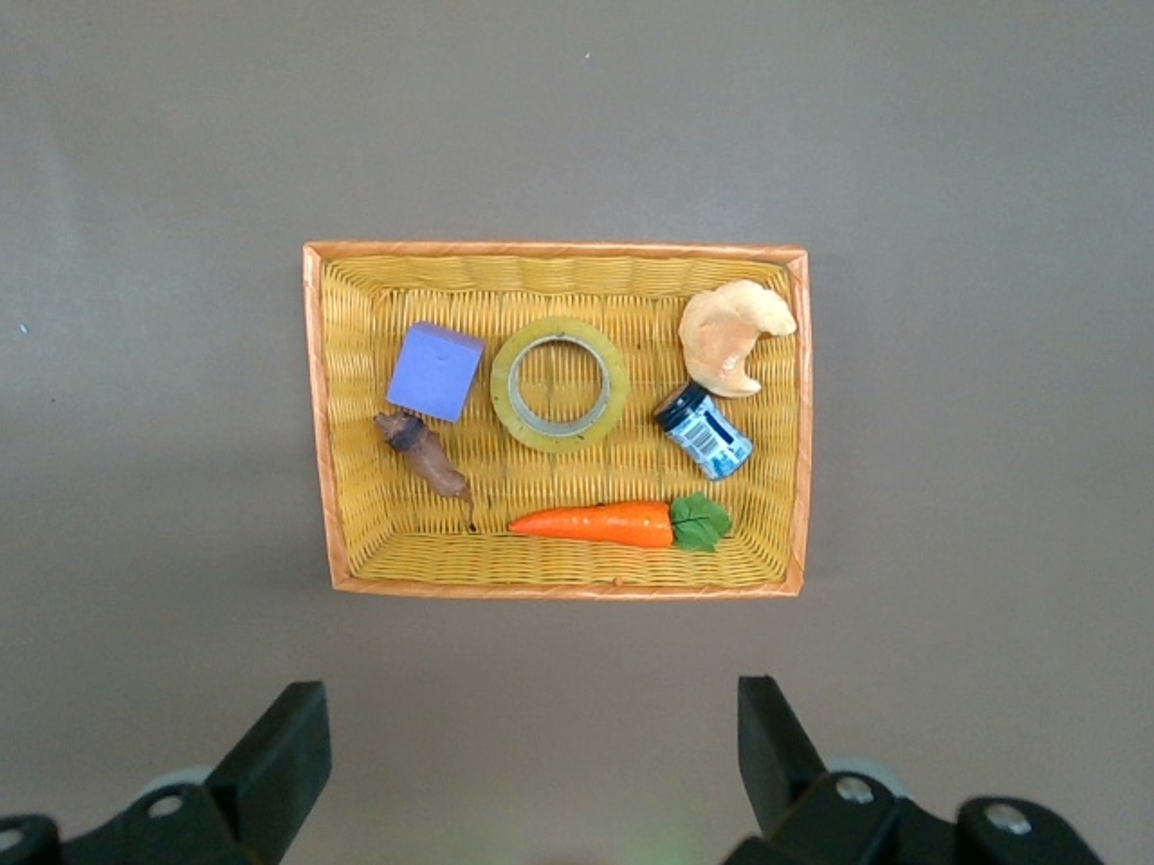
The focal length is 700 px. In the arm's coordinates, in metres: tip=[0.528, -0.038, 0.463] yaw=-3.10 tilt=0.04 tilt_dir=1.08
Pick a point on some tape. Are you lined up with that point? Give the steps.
Tape: pixel (550, 437)
Spot straight below the gripper: (573, 432)
Gap right in the picture ≈ -0.019 m
Gap up in the picture ≈ -0.003 m
Picture right, in the arm's axes = (cos(yaw), sin(yaw)) = (cos(-3.10), sin(-3.10)) = (-0.999, -0.042)
Picture up, in the arm's axes = (-sin(yaw), cos(yaw)) = (0.042, -0.999)
Move = gap right × picture right + gap up × picture up = -0.019 × (-0.999, -0.042) + (-0.003) × (0.042, -0.999) = (0.019, 0.004) m
New position = tip + move = (0.528, -0.038) + (0.019, 0.004) = (0.547, -0.034) m
Distance to move = √(0.019² + 0.004²) = 0.019 m
Lined up (within 0.02 m)? 0.019 < 0.02, so yes
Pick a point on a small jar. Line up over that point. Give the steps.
Small jar: pixel (691, 418)
Spot straight below the gripper: (573, 432)
Gap right in the picture ≈ 0.098 m
Gap up in the picture ≈ 0.011 m
Picture right, in the arm's axes = (cos(yaw), sin(yaw)) = (cos(-3.10), sin(-3.10)) = (-0.999, -0.042)
Picture up, in the arm's axes = (-sin(yaw), cos(yaw)) = (0.042, -0.999)
Move = gap right × picture right + gap up × picture up = 0.098 × (-0.999, -0.042) + 0.011 × (0.042, -0.999) = (-0.097, -0.015) m
New position = tip + move = (0.528, -0.038) + (-0.097, -0.015) = (0.431, -0.053) m
Distance to move = √((-0.097)² + (-0.015)²) = 0.098 m
Lined up already (within 0.02 m)? 0.098 ≥ 0.02, so no
